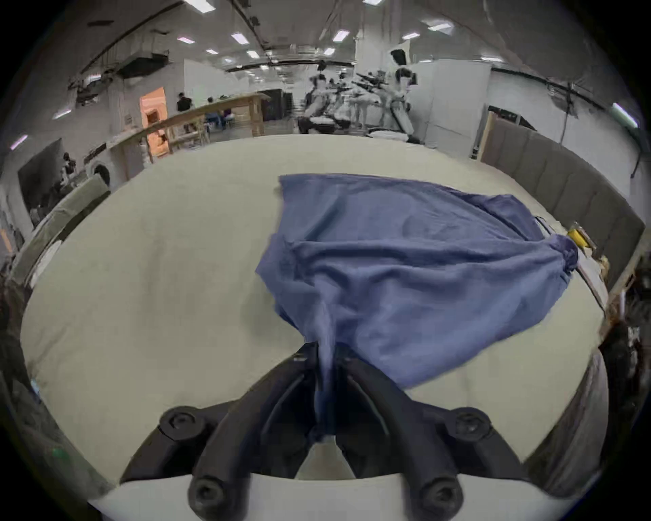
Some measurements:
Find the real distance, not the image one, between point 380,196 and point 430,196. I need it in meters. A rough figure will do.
0.10 m
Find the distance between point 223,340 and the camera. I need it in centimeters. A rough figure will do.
12 cm
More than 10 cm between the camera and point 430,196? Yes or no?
yes
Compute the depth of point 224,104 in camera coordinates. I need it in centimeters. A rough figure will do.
109 cm
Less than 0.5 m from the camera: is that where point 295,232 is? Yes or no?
yes
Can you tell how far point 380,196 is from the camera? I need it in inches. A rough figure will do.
10 in
